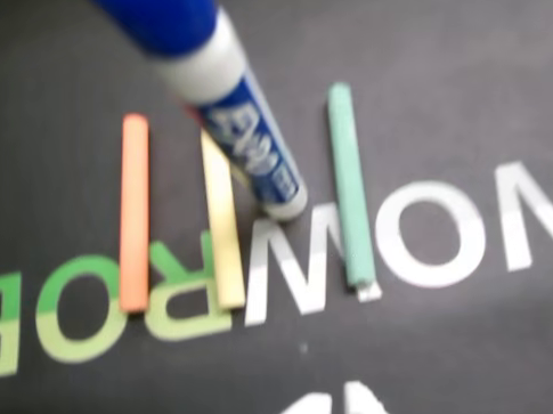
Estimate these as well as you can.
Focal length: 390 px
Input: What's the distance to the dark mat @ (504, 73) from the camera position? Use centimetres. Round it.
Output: 16cm
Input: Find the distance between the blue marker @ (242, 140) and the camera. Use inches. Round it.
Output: 4in
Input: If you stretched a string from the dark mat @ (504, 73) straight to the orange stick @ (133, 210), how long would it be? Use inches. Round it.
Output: 6in
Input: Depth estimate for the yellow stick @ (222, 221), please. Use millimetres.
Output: 147mm
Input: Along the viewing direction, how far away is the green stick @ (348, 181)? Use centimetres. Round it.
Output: 14cm
